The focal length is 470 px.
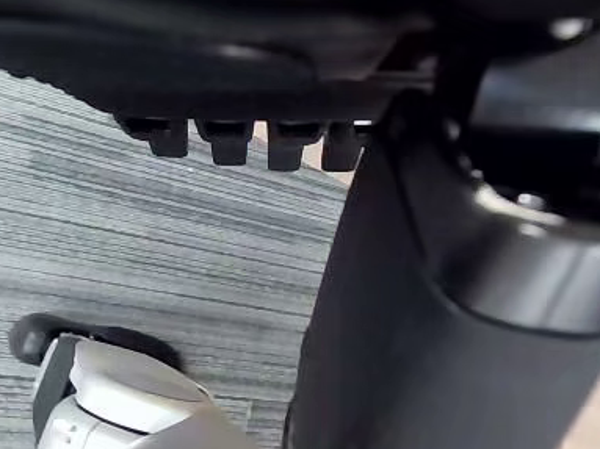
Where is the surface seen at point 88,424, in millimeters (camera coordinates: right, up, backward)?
(-156, -147, -338)

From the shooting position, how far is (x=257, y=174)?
2.129 feet

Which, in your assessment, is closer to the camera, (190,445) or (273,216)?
(190,445)

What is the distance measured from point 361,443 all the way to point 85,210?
0.552 m

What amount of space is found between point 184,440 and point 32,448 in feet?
1.349

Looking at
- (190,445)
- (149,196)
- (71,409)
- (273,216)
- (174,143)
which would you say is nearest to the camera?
(174,143)

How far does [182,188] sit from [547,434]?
22.66 inches

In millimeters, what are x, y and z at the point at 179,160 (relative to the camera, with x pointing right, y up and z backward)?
(-160, 85, -599)

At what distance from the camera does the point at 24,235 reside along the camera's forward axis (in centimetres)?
51.6

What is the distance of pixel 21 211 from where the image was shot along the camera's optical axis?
20.28 inches

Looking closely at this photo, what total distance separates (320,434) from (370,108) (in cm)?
5.0

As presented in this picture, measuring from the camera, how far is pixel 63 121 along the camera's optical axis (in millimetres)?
539

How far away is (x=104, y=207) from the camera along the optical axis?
556mm

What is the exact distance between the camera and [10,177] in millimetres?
511

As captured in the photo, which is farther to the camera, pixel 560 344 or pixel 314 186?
pixel 314 186

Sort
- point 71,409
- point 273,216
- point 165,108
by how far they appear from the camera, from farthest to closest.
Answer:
point 273,216, point 71,409, point 165,108

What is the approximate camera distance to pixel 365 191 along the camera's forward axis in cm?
6.3

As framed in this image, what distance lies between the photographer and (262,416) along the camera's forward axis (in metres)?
0.638

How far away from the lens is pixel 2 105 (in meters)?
0.510

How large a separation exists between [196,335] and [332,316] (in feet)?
1.848

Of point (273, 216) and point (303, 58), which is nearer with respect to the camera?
point (303, 58)

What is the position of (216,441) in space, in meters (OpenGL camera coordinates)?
(-0.039, -0.102, -0.220)
